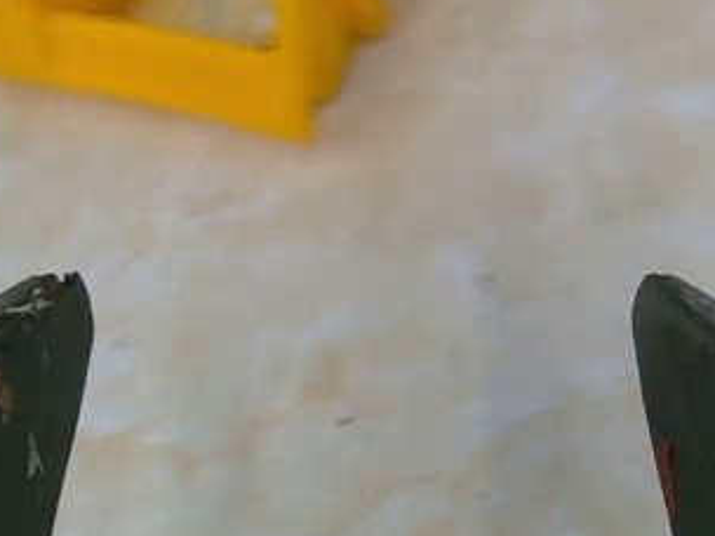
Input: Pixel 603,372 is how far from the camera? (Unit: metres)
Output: roughly 0.294m
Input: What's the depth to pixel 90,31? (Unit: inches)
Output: roughly 13.4in
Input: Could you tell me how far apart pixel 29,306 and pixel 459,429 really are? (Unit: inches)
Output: roughly 7.5in
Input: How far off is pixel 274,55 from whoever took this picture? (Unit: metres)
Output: roughly 0.308m
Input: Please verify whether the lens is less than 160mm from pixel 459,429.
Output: no
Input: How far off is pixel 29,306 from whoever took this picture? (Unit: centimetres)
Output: roughly 13.1cm
